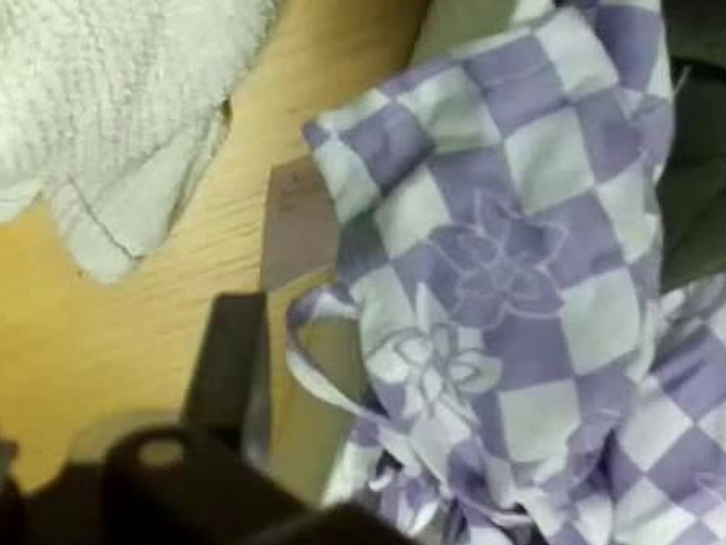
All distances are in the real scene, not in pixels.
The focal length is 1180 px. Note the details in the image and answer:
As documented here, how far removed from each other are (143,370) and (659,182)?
23.0 centimetres

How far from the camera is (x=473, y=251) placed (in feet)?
0.70

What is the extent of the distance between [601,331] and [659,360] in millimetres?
37

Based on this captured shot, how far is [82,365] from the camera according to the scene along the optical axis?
41.0cm

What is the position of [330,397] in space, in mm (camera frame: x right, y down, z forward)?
(-6, 24, 233)

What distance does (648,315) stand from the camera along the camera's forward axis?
216 mm

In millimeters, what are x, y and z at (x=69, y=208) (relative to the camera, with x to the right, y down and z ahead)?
(-90, -20, 363)

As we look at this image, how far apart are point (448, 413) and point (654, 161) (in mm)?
62

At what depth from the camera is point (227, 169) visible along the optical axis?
1.243ft

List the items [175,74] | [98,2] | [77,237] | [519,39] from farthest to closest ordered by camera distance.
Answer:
[77,237], [175,74], [98,2], [519,39]

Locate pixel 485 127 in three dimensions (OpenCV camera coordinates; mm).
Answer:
(22, -26, 207)

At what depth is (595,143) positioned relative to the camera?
20.7 centimetres

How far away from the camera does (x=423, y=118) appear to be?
209mm

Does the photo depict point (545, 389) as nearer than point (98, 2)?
Yes

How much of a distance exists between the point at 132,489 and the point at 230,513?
0.039ft

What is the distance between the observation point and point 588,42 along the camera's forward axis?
0.20 metres

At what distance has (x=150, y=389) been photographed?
1.358ft

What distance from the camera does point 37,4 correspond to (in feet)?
0.94

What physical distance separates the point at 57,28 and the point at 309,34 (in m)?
0.09

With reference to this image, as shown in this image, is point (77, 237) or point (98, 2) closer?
point (98, 2)

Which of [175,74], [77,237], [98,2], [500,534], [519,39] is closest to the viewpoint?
[519,39]

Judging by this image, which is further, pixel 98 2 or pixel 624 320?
pixel 98 2

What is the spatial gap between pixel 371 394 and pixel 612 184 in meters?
0.06
